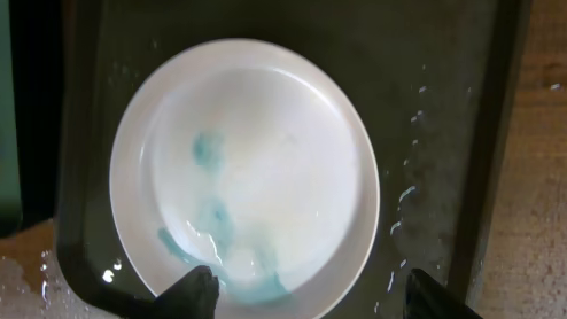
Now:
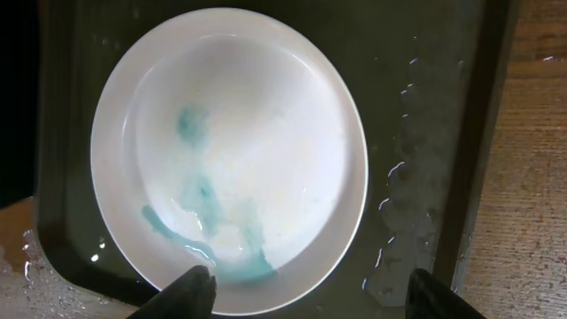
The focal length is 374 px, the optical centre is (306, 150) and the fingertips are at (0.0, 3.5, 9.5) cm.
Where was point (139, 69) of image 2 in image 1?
[157, 96]
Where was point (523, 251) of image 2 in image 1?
[536, 276]
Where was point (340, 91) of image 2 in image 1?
[351, 118]
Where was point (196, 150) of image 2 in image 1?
[211, 175]
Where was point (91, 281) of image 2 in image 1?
[107, 302]
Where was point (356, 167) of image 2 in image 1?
[368, 192]
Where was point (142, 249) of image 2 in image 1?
[158, 270]
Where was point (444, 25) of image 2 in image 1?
[452, 55]
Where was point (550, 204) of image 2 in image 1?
[561, 230]
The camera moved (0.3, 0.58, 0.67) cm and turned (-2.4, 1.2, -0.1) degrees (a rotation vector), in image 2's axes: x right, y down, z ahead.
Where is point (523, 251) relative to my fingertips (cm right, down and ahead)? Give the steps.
Match in image 1: (536, 276)
Lens distortion: small
With the camera's turn undone = (536, 276) rotated by (2.4, -1.2, 0.1) degrees = (522, 258)
Shift in y = 258 − 251 = 7 px, too small to triangulate
Estimated depth ≈ 20.0 cm
Right of the camera ≈ 11.8 cm
Down from the camera ≈ 5.5 cm
From the fingertips = (right, down, depth) − fingertips = (11.8, 5.5, 20.0) − (0.0, 3.5, 9.5) = (11.8, 2.0, 10.5) cm
Would closing now pinch that exact spot? no
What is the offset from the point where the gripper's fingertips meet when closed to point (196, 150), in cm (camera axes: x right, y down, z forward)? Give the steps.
Match in image 1: (211, 175)
Lens distortion: small
With the camera's turn undone = (211, 175) rotated by (2.4, -1.2, 0.1) degrees = (203, 159)
Shift in y = 159 − 150 = 9 px, too small to triangulate
Estimated depth ≈ 25.2 cm
Right of the camera = (x − centre x) × depth ÷ focal length = (196 − 306) × 25.2 ÷ 374 = -7.4 cm
Down from the camera = (y − centre y) × depth ÷ focal length = (150 − 150) × 25.2 ÷ 374 = 0.0 cm
From the fingertips = (right, down, depth) − fingertips = (-7.4, 0.0, 25.2) − (0.0, 3.5, 9.5) = (-7.4, -3.5, 15.7) cm
Would closing now pinch that exact spot? no
